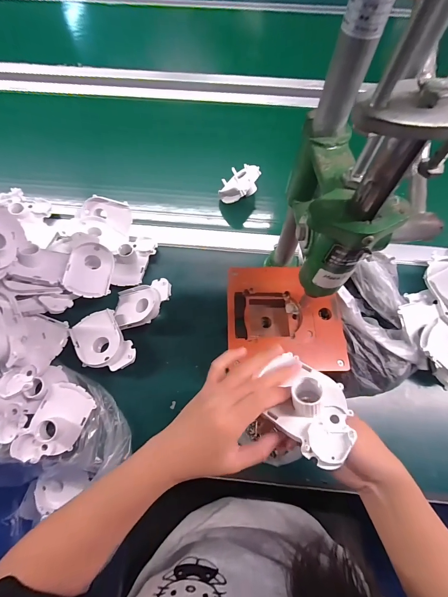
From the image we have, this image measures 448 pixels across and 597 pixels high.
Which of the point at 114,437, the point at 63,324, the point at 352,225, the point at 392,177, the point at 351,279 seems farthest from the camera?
the point at 351,279

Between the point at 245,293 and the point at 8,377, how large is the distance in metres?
0.34

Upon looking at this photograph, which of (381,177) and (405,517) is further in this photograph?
(405,517)

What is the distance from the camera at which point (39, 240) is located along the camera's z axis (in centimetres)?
48.6

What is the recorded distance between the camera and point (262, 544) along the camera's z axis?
1.132 feet

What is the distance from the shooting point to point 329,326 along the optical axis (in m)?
0.37

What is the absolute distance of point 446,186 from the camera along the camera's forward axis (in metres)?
0.85

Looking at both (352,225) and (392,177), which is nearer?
(392,177)

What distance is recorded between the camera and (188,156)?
5.537 feet

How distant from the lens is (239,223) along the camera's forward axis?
0.59 m

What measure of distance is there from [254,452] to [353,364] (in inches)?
8.24

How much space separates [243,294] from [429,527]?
307mm

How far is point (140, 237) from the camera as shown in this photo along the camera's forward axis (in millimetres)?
504

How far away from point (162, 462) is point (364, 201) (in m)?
0.26

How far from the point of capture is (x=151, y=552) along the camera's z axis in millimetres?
393

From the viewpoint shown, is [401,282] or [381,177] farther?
[401,282]

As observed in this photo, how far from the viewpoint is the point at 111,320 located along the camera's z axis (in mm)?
422

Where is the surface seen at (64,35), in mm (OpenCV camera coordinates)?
(-598, -986, 1055)

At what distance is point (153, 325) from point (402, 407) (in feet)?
1.24

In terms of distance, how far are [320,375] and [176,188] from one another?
176.1 centimetres

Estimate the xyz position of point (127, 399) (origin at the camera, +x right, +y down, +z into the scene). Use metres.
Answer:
(-0.134, 0.139, 0.389)

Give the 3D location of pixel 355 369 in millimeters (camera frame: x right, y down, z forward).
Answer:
(179, 97, 385)

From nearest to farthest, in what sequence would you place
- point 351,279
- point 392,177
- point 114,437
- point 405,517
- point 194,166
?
1. point 392,177
2. point 405,517
3. point 114,437
4. point 351,279
5. point 194,166
